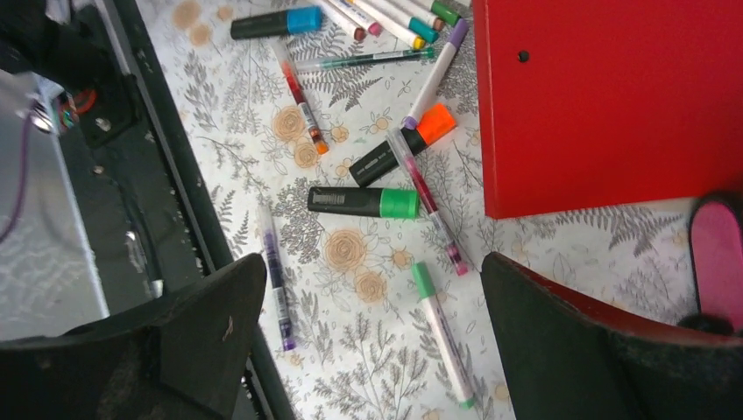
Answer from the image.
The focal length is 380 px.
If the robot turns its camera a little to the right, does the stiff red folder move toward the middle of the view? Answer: yes
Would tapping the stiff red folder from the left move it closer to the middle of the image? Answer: no
